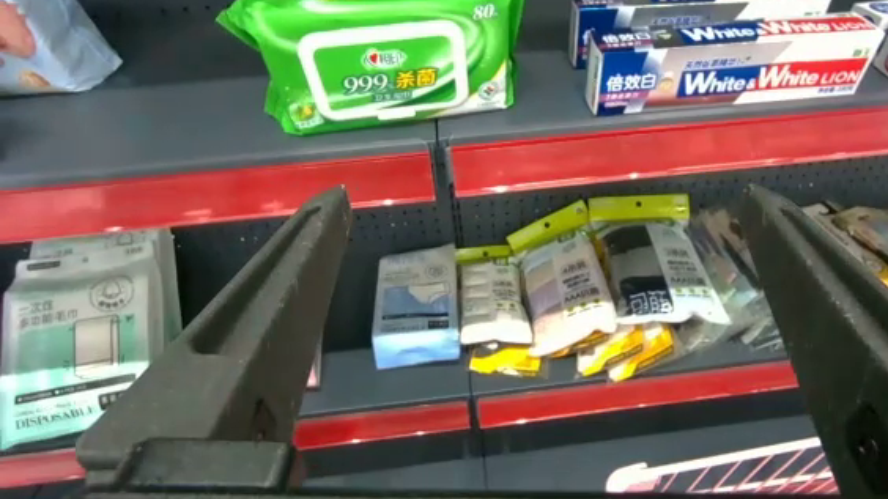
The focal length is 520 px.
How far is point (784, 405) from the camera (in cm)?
97.6
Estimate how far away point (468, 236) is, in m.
0.904
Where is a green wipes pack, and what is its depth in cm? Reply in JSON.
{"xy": [378, 41], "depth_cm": 36.9}
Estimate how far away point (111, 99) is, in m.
0.473
